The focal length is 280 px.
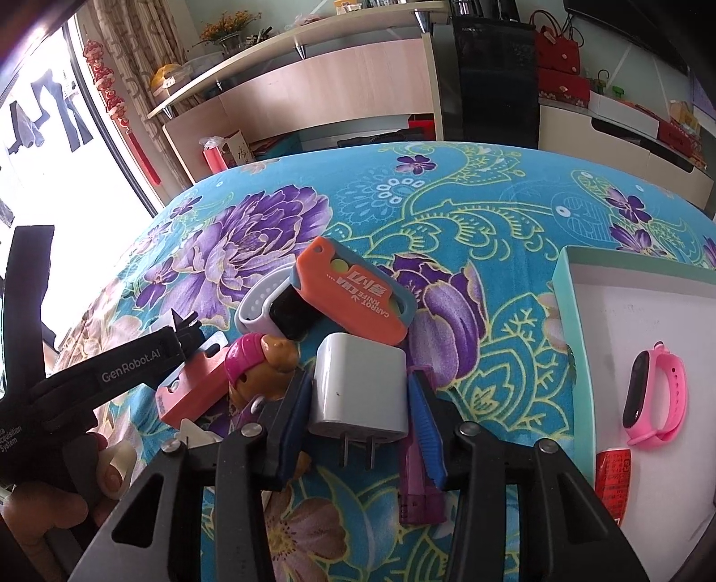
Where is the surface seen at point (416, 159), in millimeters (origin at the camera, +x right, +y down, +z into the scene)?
(66, -163, 266)

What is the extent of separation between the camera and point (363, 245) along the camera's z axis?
20.5cm

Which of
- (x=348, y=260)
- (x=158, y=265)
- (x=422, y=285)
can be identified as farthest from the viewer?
(x=158, y=265)

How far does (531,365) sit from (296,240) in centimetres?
20.5

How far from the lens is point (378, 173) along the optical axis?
0.871ft

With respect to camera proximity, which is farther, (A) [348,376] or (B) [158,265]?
(B) [158,265]

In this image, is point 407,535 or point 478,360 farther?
point 478,360

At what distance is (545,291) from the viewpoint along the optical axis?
14.8 centimetres

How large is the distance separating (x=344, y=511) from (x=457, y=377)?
0.289 feet

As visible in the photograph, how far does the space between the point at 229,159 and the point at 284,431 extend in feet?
4.647

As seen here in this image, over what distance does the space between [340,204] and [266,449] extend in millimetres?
226

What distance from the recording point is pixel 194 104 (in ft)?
3.446

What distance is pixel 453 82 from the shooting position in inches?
35.71

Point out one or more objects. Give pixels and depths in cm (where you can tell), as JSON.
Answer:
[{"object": "white plug adapter", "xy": [358, 392], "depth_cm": 10.6}, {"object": "purple clip", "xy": [419, 488], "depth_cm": 9.5}, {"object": "white watch", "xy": [264, 307], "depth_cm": 15.1}, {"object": "pink fitness band", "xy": [654, 399]}, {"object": "red packet", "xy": [615, 479]}, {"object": "pink cap", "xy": [242, 355], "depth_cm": 12.5}]

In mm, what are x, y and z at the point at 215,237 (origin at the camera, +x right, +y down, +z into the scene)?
(-159, -80, 273)

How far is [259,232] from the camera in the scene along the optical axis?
0.840 feet

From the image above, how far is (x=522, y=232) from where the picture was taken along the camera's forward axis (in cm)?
17.9

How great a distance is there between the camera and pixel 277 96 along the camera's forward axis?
3.611ft
